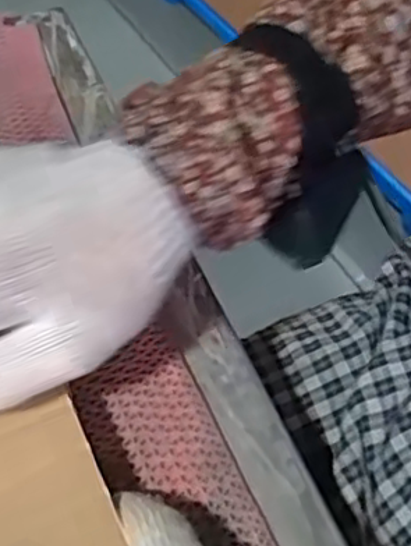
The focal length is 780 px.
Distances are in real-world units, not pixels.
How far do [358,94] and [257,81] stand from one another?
56 mm

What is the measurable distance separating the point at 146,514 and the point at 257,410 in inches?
3.04

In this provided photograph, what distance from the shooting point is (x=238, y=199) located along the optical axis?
0.310 m

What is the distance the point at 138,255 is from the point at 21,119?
0.685 feet

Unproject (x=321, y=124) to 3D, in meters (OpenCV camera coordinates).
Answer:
(0.052, -0.066, 0.340)

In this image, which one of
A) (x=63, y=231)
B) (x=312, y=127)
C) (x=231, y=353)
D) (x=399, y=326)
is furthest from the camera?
(x=399, y=326)

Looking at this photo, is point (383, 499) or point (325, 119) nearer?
point (325, 119)

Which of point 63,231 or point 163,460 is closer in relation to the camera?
point 63,231

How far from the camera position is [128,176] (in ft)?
0.992

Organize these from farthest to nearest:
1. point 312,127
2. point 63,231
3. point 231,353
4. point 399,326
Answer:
point 399,326 → point 231,353 → point 312,127 → point 63,231

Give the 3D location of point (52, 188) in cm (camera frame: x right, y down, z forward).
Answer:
(-5.8, -3.3, 30.0)

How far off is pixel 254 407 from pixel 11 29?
0.312 metres

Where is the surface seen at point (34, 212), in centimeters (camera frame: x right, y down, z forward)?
(-6.3, -2.3, 29.2)

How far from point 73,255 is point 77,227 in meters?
0.010

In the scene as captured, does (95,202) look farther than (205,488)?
No

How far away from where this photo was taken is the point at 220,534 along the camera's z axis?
327mm

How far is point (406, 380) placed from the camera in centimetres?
40.8

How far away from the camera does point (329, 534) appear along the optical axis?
1.087 feet

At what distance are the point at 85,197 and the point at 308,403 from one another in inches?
7.65

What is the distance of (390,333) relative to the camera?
1.442ft

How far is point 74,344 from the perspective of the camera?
0.300 meters

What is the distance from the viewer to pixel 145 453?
13.73 inches

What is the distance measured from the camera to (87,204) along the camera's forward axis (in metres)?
0.296
